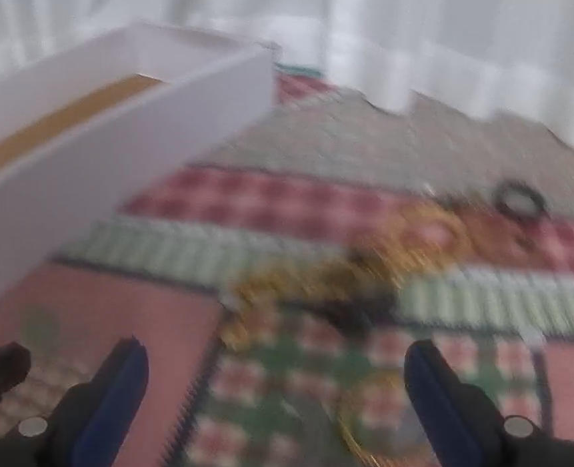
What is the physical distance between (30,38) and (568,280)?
3.349 ft

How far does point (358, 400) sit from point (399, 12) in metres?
0.46

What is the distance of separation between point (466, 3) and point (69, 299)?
0.60m

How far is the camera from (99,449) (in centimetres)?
7.4

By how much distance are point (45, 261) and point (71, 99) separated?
36.1 cm

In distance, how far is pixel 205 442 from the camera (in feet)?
0.75

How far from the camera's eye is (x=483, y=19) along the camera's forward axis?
1.545ft

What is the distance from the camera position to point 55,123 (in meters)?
0.53

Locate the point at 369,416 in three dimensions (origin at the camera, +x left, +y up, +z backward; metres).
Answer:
(-0.054, -0.119, -0.245)

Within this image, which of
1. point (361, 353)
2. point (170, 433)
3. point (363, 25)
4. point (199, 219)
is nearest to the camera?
point (170, 433)

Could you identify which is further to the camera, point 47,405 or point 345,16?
point 345,16

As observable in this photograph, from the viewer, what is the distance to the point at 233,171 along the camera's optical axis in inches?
17.29

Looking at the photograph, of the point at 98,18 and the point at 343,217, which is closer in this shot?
the point at 343,217

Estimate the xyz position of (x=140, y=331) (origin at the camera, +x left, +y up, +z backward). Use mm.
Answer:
(110, -74, -289)

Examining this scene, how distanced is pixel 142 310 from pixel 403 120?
41.9cm

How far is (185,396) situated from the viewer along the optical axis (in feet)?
0.83

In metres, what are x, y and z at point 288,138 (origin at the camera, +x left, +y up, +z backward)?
(-0.002, 0.116, -0.493)

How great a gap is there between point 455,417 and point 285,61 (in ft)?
2.15

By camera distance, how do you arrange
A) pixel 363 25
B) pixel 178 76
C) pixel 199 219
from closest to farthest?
pixel 199 219, pixel 363 25, pixel 178 76

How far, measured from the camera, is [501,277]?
0.33m

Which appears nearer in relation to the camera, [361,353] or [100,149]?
[361,353]

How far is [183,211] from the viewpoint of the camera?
15.36 inches

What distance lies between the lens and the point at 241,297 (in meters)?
0.32
